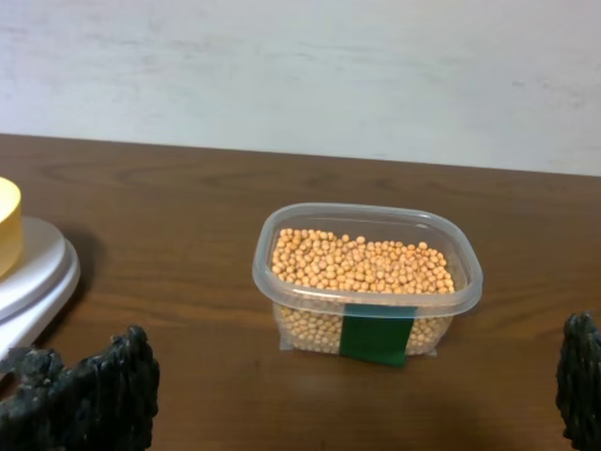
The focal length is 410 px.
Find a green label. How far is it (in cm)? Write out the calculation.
Position in the image: (372, 336)
Opposite edges: (342, 327), (407, 337)
Span in the image = √((407 - 342)² + (337 - 327)²) = 66 px
True span ≈ 4.6 cm
Distance = focal length · true span / span in the image = 410 · 4.6 / 66 = 28.6 cm
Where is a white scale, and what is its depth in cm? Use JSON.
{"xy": [3, 315], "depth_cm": 26.6}
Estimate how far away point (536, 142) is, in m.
0.63
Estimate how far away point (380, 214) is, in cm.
34.7
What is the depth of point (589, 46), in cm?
56.0
